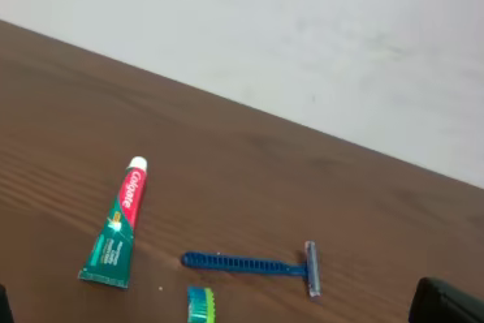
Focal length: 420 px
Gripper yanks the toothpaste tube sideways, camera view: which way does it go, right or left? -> Right.
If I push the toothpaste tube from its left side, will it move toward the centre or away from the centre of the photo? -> Toward the centre.
